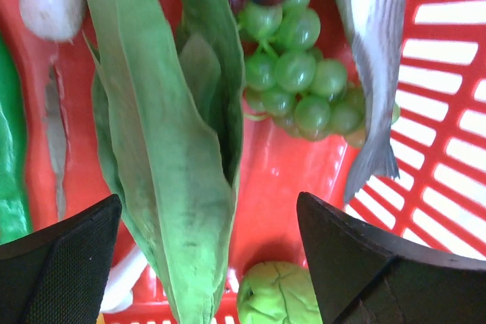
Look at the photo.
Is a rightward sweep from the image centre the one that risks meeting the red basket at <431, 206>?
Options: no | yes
yes
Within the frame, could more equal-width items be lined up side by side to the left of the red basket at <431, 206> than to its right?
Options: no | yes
yes
